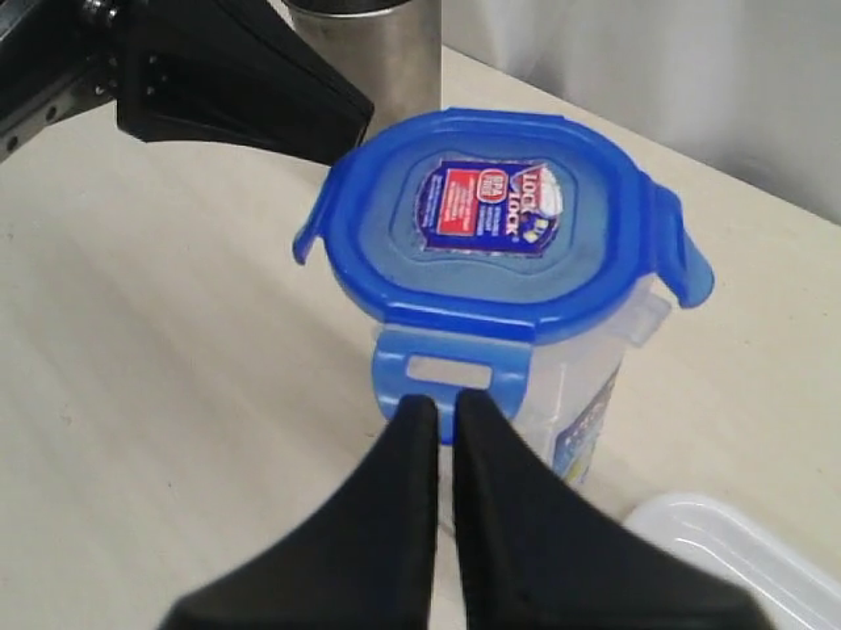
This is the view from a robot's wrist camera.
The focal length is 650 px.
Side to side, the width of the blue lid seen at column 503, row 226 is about three inches.
